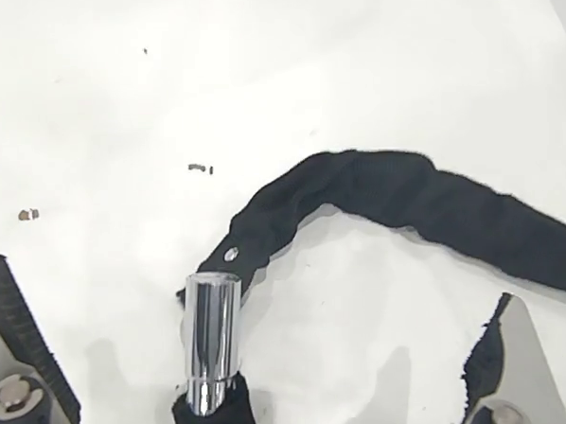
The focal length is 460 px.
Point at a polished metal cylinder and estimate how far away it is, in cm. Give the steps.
Pixel: (211, 347)
Opposite edges: (208, 416), (212, 272)
Span in the image = √((212 - 208)² + (416 - 272)²) = 144 px
Physical span ≈ 4.9 cm
Distance from the camera = focal length × physical span / span in the image = 460 × 4.9 / 144 = 15.7 cm
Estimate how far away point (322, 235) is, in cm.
20.1
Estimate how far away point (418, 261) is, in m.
0.198
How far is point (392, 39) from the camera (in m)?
0.238
